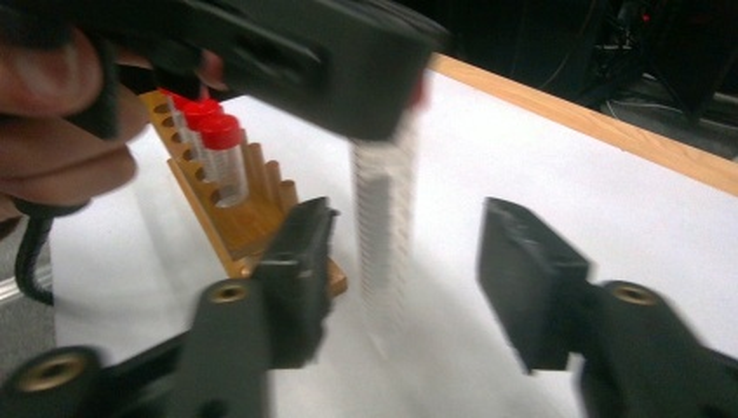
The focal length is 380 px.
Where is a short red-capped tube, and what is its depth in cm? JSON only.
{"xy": [221, 133], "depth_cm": 19.3}
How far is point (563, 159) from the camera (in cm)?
37.9
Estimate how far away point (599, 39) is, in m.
1.515
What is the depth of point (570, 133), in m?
0.414
